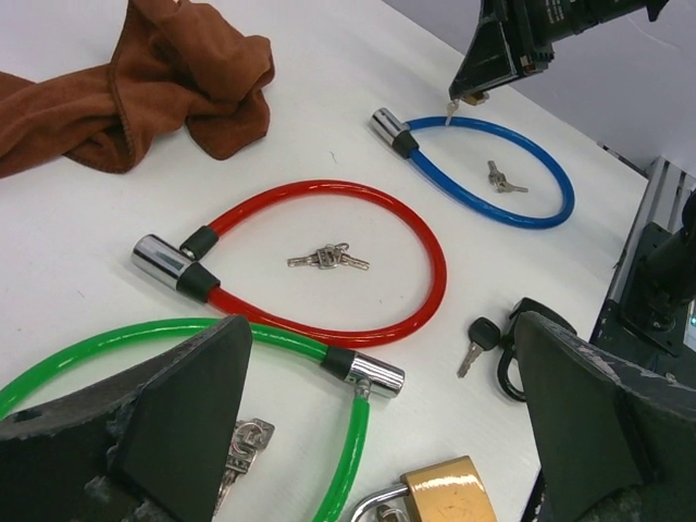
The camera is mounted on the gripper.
How long is a straight line from the fingertips to the key @ (482, 331), in millimetres? Number only.
264
fingertips to the brass padlock under 120 mm? Write 1 for yes and 0 for no.
0
